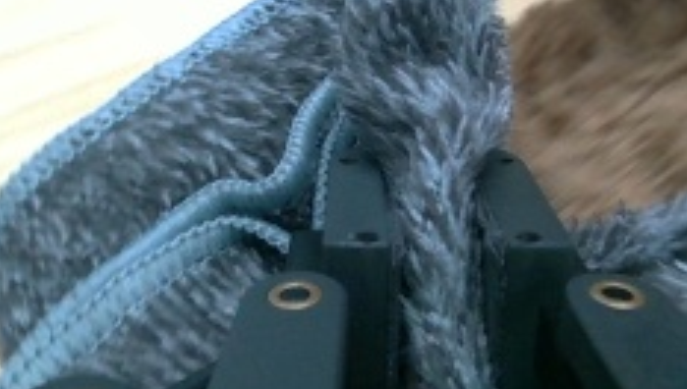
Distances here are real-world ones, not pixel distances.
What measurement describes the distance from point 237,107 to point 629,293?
8.9 cm

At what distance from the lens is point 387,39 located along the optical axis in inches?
4.00

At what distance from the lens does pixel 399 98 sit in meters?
0.10

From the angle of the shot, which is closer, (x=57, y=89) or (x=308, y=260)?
(x=308, y=260)

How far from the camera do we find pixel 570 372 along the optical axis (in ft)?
0.24

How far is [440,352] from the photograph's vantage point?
83 mm

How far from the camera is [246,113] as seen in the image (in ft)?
0.45

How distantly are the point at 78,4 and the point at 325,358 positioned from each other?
0.28 m

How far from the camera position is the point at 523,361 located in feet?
0.27

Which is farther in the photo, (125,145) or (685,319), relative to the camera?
(125,145)

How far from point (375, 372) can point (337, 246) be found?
0.02 metres

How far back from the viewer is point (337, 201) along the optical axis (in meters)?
0.09

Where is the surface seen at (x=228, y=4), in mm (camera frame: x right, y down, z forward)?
(-52, -86, 295)

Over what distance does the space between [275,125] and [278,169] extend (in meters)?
0.01

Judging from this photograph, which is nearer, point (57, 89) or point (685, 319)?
point (685, 319)

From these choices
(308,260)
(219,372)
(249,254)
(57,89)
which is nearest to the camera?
(219,372)

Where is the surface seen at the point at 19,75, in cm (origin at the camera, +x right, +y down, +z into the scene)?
(-13.7, -5.0, 27.9)

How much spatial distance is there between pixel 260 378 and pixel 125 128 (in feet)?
0.28

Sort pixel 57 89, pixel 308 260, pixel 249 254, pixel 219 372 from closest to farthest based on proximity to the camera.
pixel 219 372
pixel 308 260
pixel 249 254
pixel 57 89

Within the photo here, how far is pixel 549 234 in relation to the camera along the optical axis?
3.38 inches

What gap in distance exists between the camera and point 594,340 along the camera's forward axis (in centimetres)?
6.6

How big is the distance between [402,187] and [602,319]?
3.7 centimetres

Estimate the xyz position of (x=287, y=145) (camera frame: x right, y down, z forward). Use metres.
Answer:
(-0.011, -0.010, 0.129)
